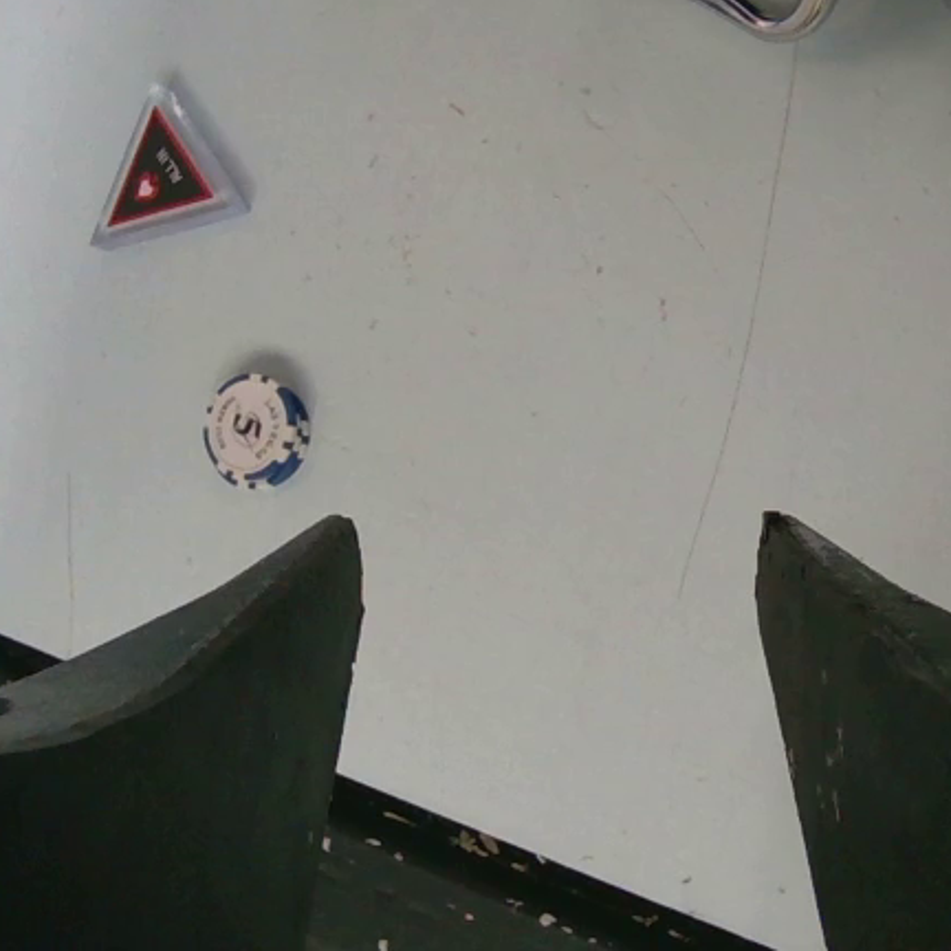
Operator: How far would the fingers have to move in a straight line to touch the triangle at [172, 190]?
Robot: 0.295m
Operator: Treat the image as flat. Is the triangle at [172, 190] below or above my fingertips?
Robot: above
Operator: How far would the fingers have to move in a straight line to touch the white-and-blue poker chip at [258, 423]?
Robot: 0.231m
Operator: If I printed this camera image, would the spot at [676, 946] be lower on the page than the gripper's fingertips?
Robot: yes
